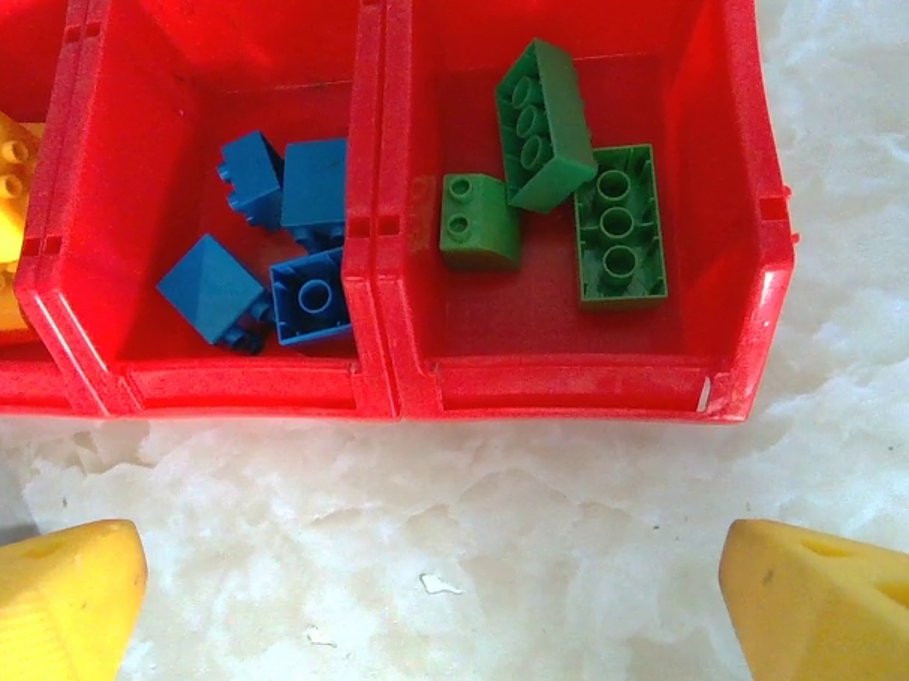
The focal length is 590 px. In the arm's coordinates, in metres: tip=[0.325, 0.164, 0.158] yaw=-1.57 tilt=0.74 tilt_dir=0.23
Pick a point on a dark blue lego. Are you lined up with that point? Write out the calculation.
Dark blue lego: pixel (208, 285)
Spot straight below the gripper: (506, 511)
Gap right in the picture ~ -0.115 m
Gap up in the picture ~ 0.090 m
Picture right, in the arm's axes = (cos(yaw), sin(yaw)) = (cos(-1.57), sin(-1.57)) = (0.001, -1.000)
Picture up, in the arm's axes = (-sin(yaw), cos(yaw)) = (1.000, 0.001)
Move = gap right * picture right + gap up * picture up = -0.115 * (0.001, -1.000) + 0.090 * (1.000, 0.001) = (0.090, 0.115) m
New position = tip + move = (0.325, 0.164) + (0.090, 0.115) = (0.415, 0.279) m
Distance to move = sqrt(0.090**2 + 0.115**2) = 0.146 m
Lined up (within 0.02 m)? 0.146 >= 0.02, so no
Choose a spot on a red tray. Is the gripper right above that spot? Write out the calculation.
Red tray: pixel (151, 63)
Spot straight below the gripper: (506, 511)
Gap right in the picture ~ -0.140 m
Gap up in the picture ~ 0.185 m
Picture right, in the arm's axes = (cos(yaw), sin(yaw)) = (cos(-1.57), sin(-1.57)) = (0.001, -1.000)
Picture up, in the arm's axes = (-sin(yaw), cos(yaw)) = (1.000, 0.001)
Move = gap right * picture right + gap up * picture up = -0.140 * (0.001, -1.000) + 0.185 * (1.000, 0.001) = (0.185, 0.140) m
New position = tip + move = (0.325, 0.164) + (0.185, 0.140) = (0.510, 0.304) m
Distance to move = sqrt(0.185**2 + 0.140**2) = 0.232 m
Lined up (within 0.02 m)? 0.232 >= 0.02, so no
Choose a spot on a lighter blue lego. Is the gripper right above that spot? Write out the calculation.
Lighter blue lego: pixel (304, 283)
Spot straight below the gripper: (506, 511)
Gap right in the picture ~ -0.074 m
Gap up in the picture ~ 0.088 m
Picture right, in the arm's axes = (cos(yaw), sin(yaw)) = (cos(-1.57), sin(-1.57)) = (0.001, -1.000)
Picture up, in the arm's axes = (-sin(yaw), cos(yaw)) = (1.000, 0.001)
Move = gap right * picture right + gap up * picture up = -0.074 * (0.001, -1.000) + 0.088 * (1.000, 0.001) = (0.088, 0.074) m
New position = tip + move = (0.325, 0.164) + (0.088, 0.074) = (0.413, 0.238) m
Distance to move = sqrt(0.088**2 + 0.074**2) = 0.115 m
Lined up (within 0.02 m)? 0.115 >= 0.02, so no
